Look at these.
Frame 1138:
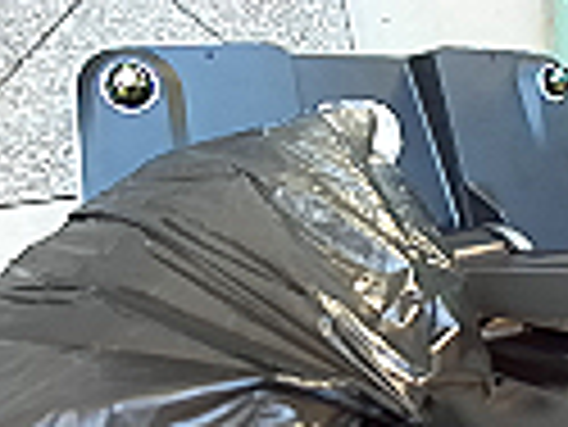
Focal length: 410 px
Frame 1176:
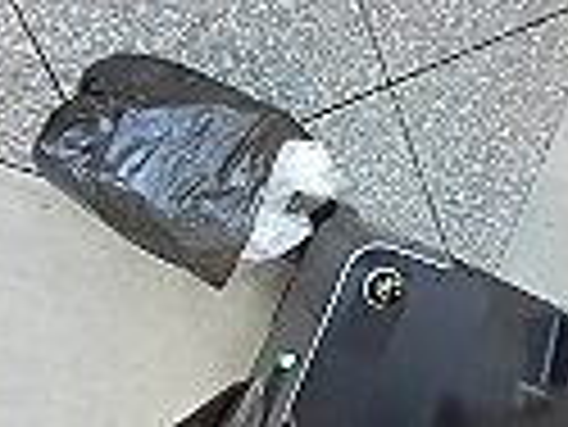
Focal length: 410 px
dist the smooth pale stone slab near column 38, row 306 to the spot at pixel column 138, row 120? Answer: around 42.4 cm
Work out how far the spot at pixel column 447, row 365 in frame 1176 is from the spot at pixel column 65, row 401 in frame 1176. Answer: around 65.9 cm
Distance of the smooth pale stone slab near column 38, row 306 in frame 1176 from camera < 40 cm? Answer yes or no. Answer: no
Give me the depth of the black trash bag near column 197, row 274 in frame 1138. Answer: around 13.9 cm
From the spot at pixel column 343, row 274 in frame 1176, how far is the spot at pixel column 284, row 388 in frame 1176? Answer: around 15.9 cm
